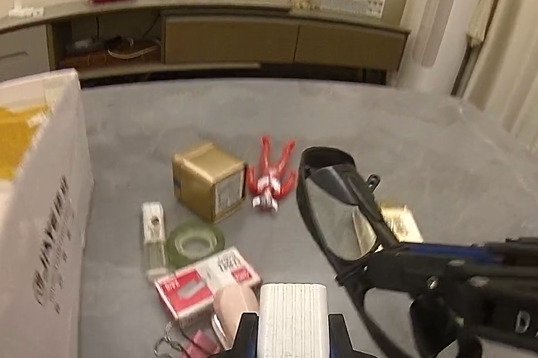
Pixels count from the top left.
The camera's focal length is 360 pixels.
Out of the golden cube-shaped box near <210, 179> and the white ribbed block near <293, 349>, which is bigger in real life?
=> the golden cube-shaped box
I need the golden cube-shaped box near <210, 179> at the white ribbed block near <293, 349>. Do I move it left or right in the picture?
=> right
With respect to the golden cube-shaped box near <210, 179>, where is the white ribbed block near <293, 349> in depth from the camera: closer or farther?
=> closer
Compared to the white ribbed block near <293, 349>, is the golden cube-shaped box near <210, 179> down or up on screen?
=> up
